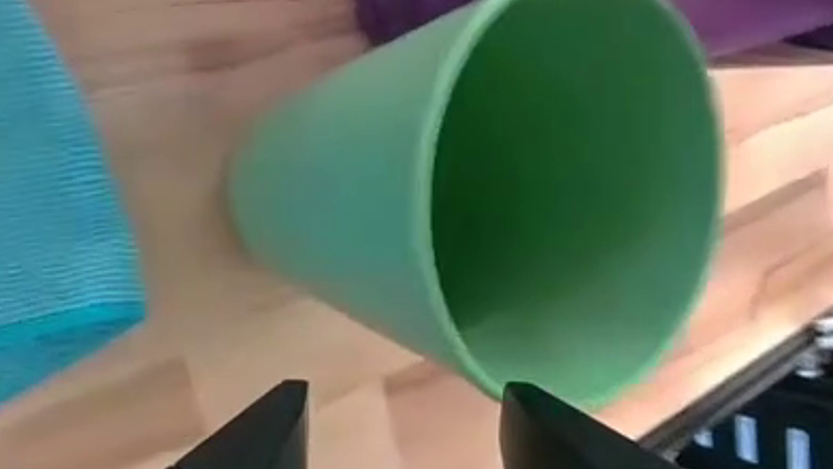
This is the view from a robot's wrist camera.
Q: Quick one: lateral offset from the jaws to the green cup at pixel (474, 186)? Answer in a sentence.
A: The lateral move that lines the hand up with the green cup at pixel (474, 186) is 2.4 centimetres to the right.
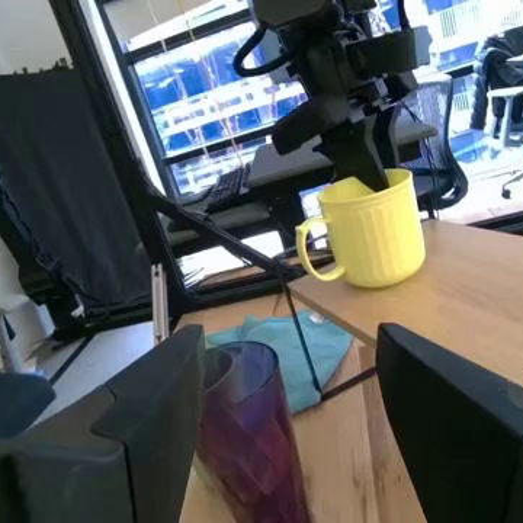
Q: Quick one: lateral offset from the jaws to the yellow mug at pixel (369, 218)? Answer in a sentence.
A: The lateral move that lines the hand up with the yellow mug at pixel (369, 218) is 8.9 centimetres to the right.
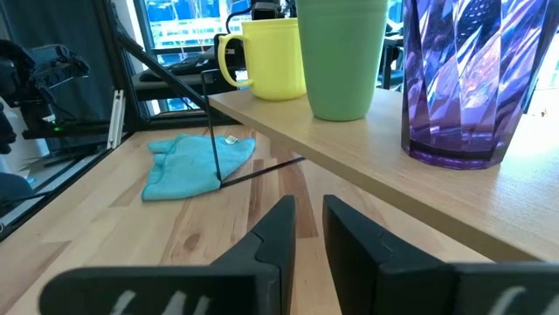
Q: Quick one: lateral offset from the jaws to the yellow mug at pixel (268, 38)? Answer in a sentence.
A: The lateral move that lines the hand up with the yellow mug at pixel (268, 38) is 3.0 centimetres to the left.
